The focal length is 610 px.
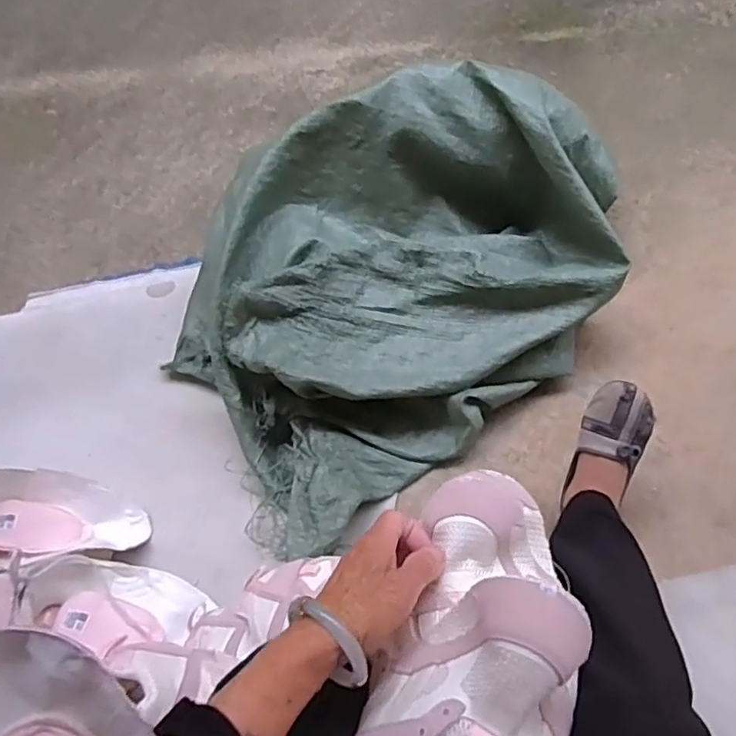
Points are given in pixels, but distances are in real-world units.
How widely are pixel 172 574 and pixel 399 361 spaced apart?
42.4cm

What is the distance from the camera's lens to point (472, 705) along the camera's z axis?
0.36m

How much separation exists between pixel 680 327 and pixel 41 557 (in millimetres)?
992

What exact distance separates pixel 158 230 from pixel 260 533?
2.537 feet

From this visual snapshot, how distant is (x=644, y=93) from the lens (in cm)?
134.7

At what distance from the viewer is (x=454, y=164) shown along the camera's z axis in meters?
0.92

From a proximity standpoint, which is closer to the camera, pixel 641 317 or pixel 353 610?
pixel 353 610

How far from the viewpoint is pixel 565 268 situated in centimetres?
88.5

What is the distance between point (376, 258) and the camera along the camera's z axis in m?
0.92

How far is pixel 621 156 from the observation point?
47.96 inches

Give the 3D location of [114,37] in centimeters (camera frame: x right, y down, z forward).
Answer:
(-73.0, -96.7, 185.2)

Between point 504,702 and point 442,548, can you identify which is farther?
point 442,548

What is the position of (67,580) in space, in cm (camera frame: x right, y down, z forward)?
(-38.0, 27.1, 82.9)

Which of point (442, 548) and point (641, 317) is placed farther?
point (641, 317)

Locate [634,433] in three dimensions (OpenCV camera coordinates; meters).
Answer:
(0.322, 0.079, 0.709)

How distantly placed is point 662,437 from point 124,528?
0.79 metres

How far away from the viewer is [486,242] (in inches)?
35.73

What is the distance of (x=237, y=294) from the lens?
0.88 m

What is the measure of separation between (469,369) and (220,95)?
3.613 feet

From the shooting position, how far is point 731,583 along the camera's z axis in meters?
0.73

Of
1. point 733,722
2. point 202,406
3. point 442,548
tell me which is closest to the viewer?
point 442,548

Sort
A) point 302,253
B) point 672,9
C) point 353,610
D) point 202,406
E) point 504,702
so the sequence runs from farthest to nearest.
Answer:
point 672,9, point 202,406, point 302,253, point 353,610, point 504,702

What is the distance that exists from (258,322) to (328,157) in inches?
11.47
